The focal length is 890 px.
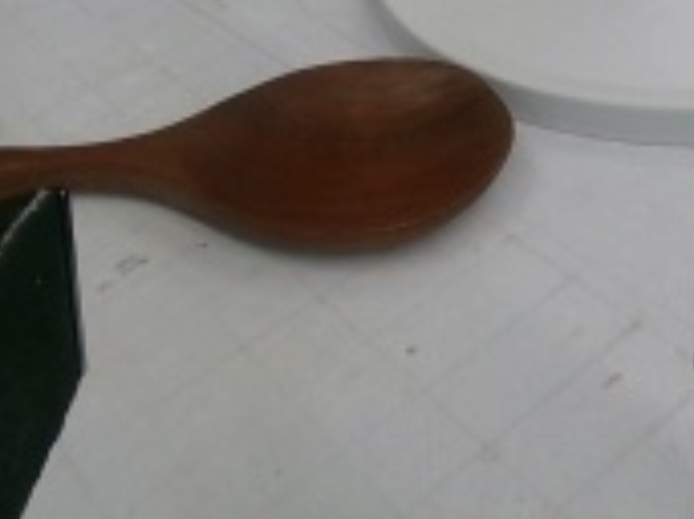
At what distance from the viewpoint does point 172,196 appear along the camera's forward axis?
246 mm

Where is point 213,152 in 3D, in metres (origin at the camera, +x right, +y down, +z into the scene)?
(-0.038, -0.031, 0.249)

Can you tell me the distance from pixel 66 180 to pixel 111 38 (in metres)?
0.094

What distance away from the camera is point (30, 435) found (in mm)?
88

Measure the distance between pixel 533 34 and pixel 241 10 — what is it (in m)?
0.117

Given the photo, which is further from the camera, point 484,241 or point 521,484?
point 484,241

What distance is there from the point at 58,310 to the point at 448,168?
15.0cm

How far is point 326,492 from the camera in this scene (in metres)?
0.186

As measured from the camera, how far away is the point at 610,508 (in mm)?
176

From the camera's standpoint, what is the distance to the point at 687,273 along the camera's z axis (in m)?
0.213

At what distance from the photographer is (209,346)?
21.7 cm

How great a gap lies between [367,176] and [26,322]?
0.518 feet

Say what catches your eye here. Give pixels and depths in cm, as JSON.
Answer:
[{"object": "spoon", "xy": [314, 147], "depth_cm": 24.9}]

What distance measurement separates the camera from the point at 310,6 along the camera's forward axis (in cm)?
32.6

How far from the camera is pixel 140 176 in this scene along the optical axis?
0.249m

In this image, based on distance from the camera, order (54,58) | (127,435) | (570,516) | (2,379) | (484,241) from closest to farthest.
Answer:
(2,379) < (570,516) < (127,435) < (484,241) < (54,58)

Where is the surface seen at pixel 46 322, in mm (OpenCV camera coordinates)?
(-32, 7, 93)

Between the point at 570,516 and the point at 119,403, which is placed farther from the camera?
the point at 119,403
